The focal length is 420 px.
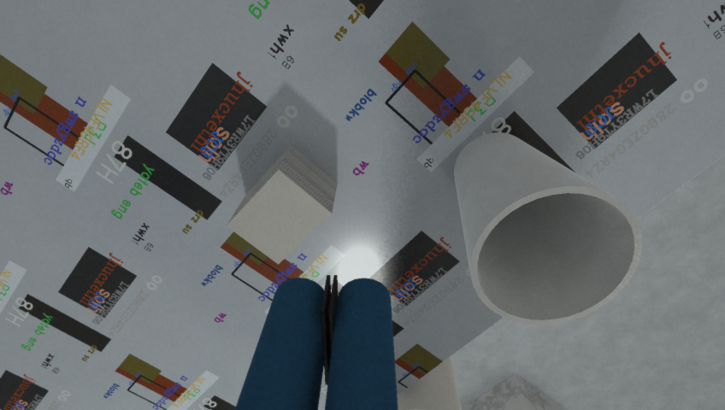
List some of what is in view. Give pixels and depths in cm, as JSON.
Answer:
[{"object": "cup", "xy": [543, 237], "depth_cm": 23.4}]

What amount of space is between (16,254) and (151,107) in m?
0.166

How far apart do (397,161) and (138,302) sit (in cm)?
23.1

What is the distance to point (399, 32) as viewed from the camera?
0.234 m

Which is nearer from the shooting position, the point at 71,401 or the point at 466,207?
the point at 466,207

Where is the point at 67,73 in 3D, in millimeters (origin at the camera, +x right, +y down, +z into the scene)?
(-174, -78, 249)

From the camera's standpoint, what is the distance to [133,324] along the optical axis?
1.107 ft

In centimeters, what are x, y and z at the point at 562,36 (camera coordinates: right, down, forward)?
(11.1, -9.4, 23.3)

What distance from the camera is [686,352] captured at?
53.84 inches

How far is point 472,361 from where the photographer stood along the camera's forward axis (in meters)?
1.408

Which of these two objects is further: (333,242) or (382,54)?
(333,242)

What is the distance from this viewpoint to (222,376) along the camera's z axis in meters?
0.363

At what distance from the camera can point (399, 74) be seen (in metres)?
0.245

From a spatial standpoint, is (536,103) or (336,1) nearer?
(336,1)

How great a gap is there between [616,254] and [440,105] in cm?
12.4

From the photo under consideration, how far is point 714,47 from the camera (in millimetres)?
234

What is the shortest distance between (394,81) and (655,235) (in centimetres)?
123.2

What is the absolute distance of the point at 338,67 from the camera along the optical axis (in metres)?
0.244
